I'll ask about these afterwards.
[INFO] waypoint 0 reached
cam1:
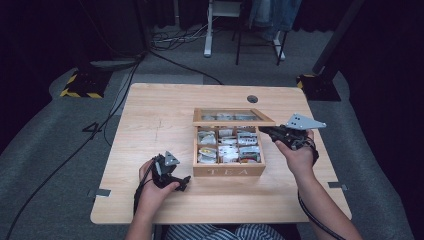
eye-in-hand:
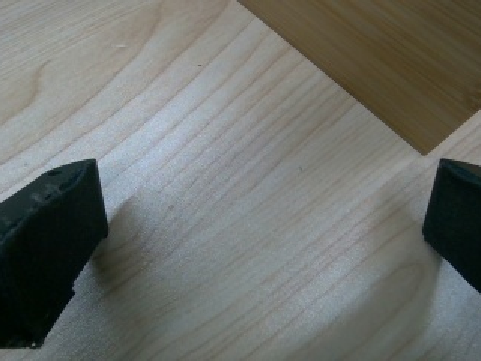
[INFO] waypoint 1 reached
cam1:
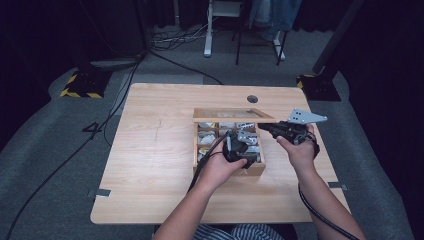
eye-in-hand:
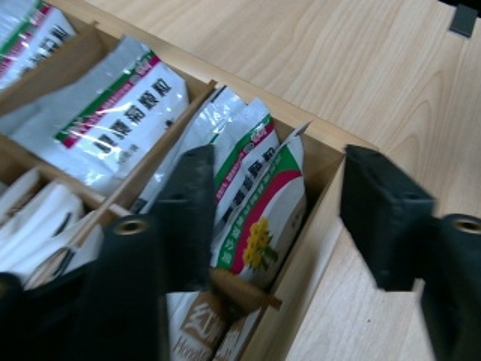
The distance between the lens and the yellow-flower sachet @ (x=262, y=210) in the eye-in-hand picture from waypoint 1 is 13.1cm.
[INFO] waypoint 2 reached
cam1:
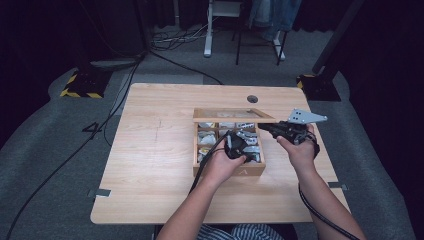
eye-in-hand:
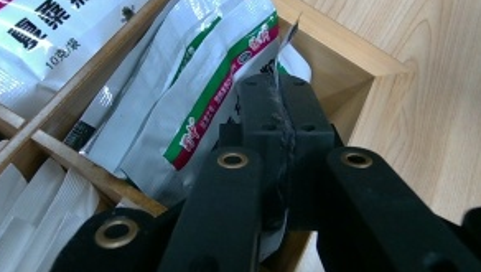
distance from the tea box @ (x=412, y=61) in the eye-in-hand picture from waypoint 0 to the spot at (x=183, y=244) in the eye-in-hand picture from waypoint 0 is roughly 8.0cm
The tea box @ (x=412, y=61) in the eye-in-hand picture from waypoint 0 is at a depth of 8.6cm.
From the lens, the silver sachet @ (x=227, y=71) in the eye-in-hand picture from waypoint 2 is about 10.4cm away.
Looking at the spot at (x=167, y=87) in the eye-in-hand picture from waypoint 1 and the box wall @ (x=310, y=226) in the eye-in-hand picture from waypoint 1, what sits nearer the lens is the box wall @ (x=310, y=226) in the eye-in-hand picture from waypoint 1.
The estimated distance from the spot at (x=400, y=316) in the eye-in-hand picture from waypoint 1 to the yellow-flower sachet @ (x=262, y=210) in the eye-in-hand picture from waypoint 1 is 11.4cm.
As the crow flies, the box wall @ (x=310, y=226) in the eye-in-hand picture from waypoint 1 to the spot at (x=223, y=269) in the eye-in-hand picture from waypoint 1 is 3.6cm.
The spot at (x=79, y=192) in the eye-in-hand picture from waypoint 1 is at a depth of 12.6cm.
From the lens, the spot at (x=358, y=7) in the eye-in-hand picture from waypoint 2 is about 22.7cm away.
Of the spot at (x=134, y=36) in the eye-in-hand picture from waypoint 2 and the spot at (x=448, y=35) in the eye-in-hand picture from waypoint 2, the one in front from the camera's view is the spot at (x=134, y=36) in the eye-in-hand picture from waypoint 2.
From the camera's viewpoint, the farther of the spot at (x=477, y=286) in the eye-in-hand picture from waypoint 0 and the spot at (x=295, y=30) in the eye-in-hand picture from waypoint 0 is the spot at (x=295, y=30) in the eye-in-hand picture from waypoint 0.
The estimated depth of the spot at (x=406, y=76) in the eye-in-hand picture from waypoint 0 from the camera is 9.0cm.
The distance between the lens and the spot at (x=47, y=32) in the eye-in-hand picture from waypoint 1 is 16.3cm.
